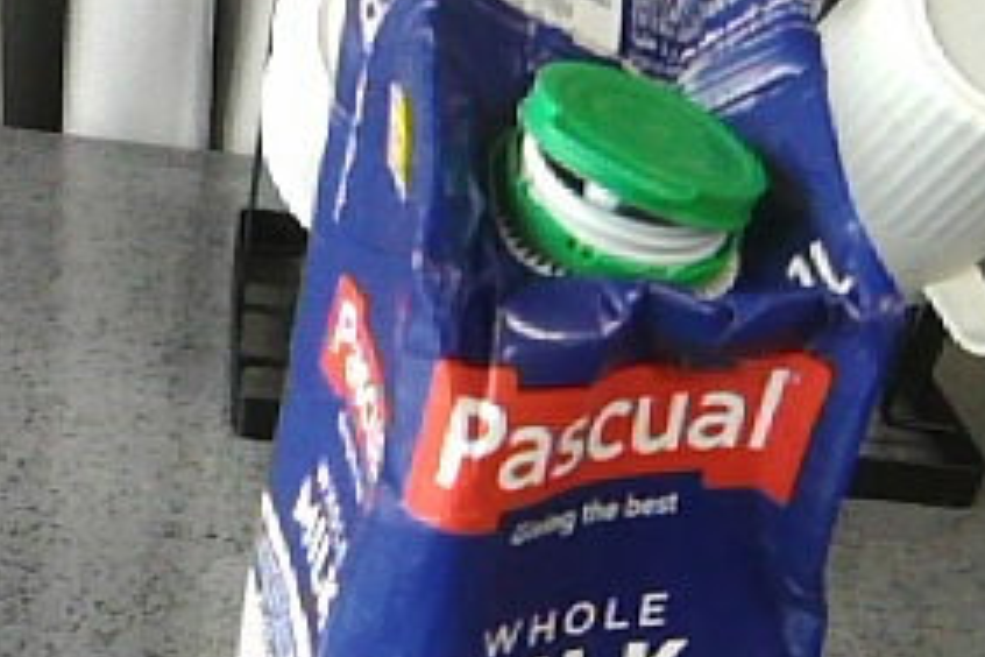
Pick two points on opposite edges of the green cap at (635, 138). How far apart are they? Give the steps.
Real span ≈ 2.8 cm
Endpoints: (537, 84), (753, 204)
Apparent span = √((753 − 537)² + (204 − 84)²) = 247 px
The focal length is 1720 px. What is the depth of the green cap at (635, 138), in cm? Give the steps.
Depth = focal length × real span / apparent span = 1720 × 2.8 / 247 = 19.5 cm
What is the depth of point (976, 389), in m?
0.582
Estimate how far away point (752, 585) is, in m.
0.219
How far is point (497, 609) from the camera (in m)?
0.206
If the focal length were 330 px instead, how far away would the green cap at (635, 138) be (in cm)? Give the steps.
Depth = focal length × real span / apparent span = 330 × 2.8 / 247 = 3.7 cm
